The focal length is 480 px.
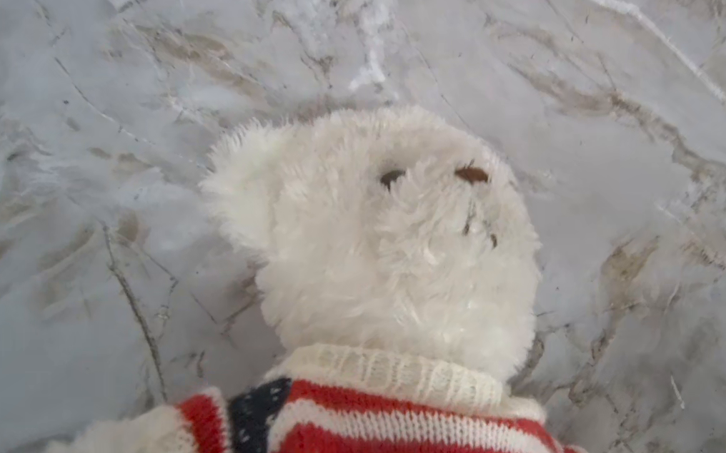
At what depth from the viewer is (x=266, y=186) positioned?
18.5cm

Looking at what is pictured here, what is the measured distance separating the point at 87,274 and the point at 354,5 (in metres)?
0.213

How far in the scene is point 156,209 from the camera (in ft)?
0.802

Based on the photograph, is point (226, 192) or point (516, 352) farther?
point (226, 192)

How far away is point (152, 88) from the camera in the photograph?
10.72 inches

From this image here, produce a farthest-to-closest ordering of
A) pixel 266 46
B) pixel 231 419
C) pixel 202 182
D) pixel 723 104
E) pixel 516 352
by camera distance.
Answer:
pixel 723 104 → pixel 266 46 → pixel 202 182 → pixel 516 352 → pixel 231 419

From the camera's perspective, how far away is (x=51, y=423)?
20.0 cm

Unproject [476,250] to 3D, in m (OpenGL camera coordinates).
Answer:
(0.037, -0.008, -0.152)

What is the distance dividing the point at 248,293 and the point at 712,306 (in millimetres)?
277

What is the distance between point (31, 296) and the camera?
8.66 inches

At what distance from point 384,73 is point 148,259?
6.52 inches

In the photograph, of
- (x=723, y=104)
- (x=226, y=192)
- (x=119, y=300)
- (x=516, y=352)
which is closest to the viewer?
(x=516, y=352)

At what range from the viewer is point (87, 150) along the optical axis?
0.826ft

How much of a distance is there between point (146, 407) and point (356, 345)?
108 millimetres

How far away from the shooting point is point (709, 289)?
0.279m

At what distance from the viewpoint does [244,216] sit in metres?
0.186

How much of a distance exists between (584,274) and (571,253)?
14 mm

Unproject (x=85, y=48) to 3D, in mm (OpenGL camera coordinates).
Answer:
(-138, 82, -276)

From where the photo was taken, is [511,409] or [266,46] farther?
[266,46]

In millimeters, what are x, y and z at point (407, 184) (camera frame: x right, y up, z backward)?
(16, 12, -159)

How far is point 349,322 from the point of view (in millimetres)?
157

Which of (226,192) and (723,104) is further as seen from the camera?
(723,104)

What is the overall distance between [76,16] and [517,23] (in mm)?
267
